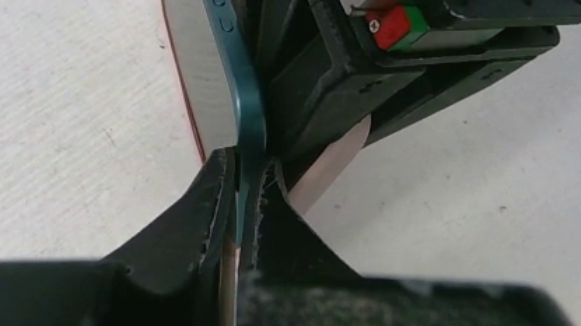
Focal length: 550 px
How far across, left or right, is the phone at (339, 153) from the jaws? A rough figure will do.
It's 24 mm to the right.
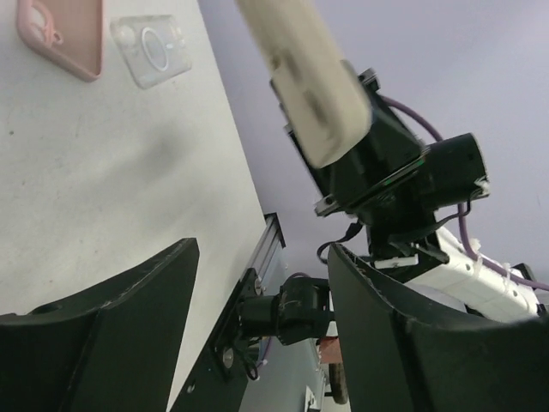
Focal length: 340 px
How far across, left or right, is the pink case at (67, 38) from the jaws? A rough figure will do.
It's 185 mm to the left.
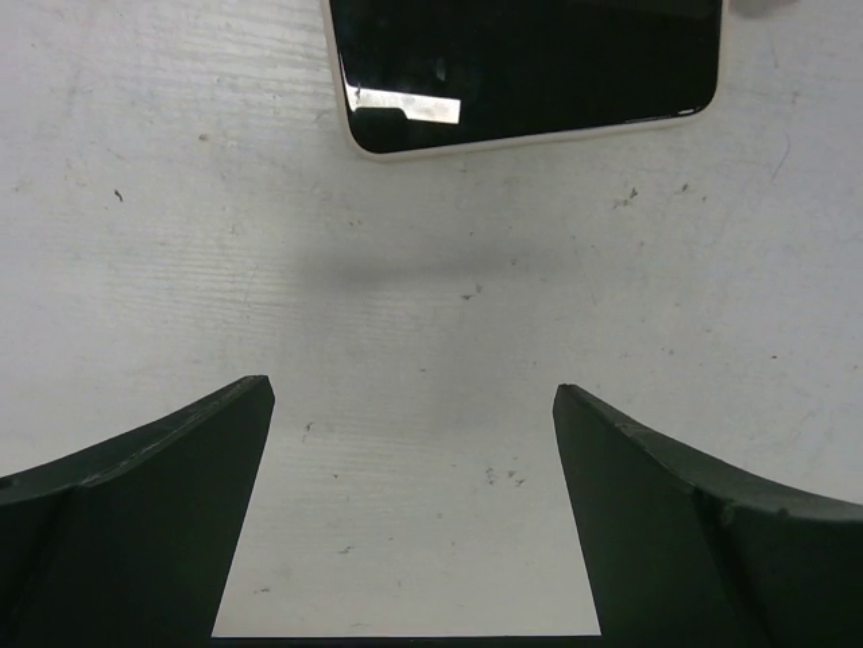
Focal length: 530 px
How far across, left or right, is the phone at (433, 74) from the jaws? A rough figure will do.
It's 5 mm to the right.
